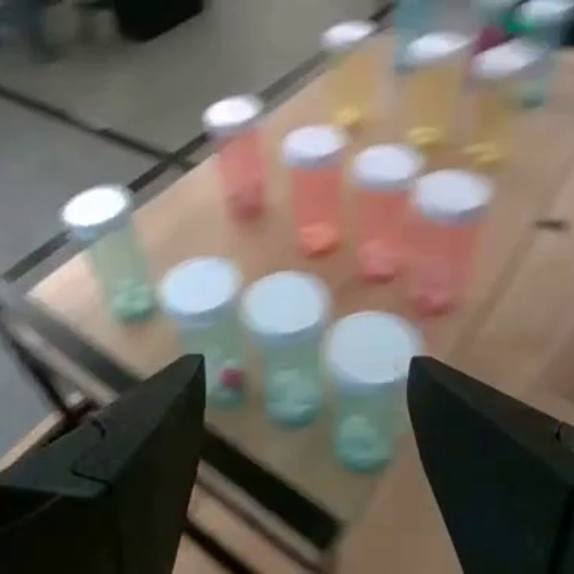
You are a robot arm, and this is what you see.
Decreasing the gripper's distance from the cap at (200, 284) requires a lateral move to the left.
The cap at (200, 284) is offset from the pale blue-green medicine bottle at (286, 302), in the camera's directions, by 2.9 cm to the left, 0.6 cm up and 0.9 cm forward.
